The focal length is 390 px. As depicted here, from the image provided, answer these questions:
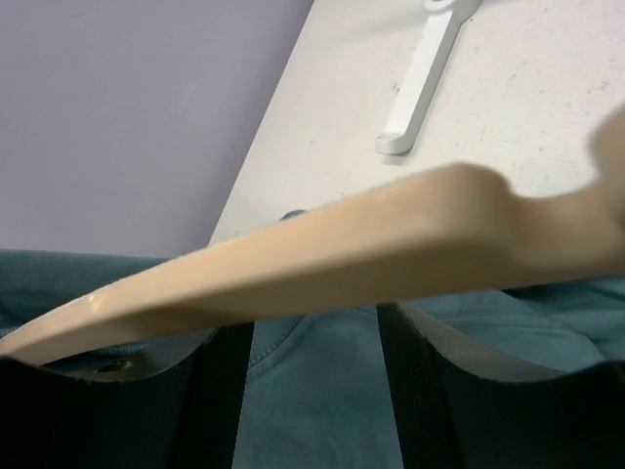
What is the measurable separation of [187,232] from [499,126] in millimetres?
539

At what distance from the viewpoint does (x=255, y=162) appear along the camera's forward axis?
2.102 feet

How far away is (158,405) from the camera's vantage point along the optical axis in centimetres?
6.0

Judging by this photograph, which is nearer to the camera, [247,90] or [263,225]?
[263,225]

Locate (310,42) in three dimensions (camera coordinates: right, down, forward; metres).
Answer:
(-0.017, -0.334, 0.645)

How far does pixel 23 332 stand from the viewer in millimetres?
109

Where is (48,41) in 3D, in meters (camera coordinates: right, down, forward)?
(-0.370, -0.271, 0.517)

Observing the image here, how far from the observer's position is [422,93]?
385mm

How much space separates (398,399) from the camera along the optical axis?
0.360 feet

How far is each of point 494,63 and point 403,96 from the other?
89 mm

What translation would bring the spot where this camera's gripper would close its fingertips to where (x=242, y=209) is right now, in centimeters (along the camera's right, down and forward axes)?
(-12.3, -6.7, 46.8)

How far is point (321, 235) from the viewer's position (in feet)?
0.200

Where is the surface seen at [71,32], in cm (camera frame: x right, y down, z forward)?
(-34.7, -29.0, 52.9)

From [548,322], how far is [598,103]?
6.81 inches

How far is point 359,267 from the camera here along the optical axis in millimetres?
60

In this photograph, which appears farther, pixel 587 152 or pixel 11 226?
pixel 11 226

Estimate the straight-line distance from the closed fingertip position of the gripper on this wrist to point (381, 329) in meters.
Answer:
0.029

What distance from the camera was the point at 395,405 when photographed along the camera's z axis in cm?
11.6

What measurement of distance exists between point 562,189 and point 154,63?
0.593 metres

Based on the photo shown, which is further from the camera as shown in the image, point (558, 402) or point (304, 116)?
point (304, 116)

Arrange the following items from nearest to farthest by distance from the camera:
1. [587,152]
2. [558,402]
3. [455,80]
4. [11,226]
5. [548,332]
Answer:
[558,402] < [548,332] < [587,152] < [455,80] < [11,226]

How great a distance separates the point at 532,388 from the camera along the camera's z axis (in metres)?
0.044

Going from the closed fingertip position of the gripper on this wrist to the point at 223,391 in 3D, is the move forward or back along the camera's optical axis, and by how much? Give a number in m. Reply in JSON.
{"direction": "back", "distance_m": 0.052}

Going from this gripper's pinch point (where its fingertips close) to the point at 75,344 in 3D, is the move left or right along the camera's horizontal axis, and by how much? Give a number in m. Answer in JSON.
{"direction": "left", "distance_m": 0.065}

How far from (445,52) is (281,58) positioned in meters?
0.409

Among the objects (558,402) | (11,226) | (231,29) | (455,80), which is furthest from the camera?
(231,29)

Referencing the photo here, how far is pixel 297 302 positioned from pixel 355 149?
1.336ft
